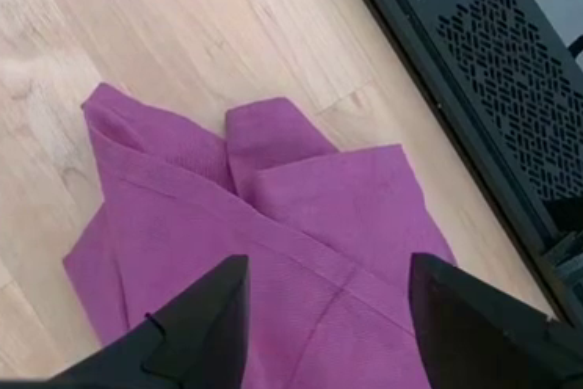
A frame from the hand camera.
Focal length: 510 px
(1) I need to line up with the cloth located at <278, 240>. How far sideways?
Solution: Left 12 millimetres.
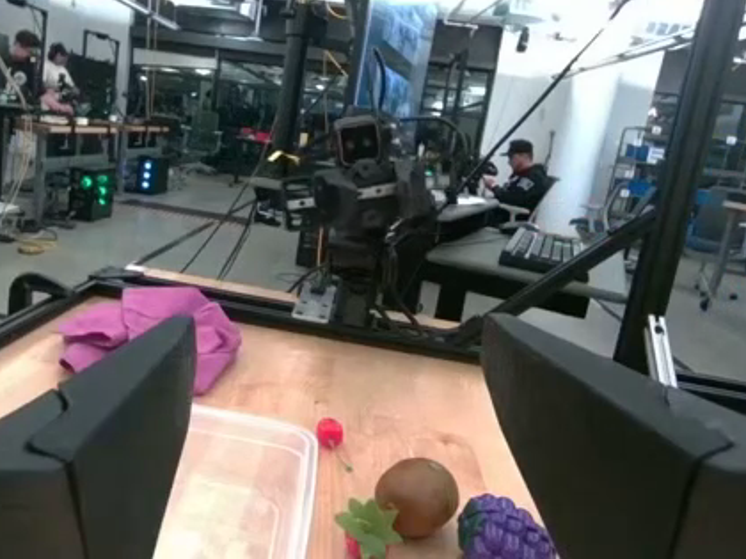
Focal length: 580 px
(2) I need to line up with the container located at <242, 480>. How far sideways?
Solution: Left 48 millimetres.
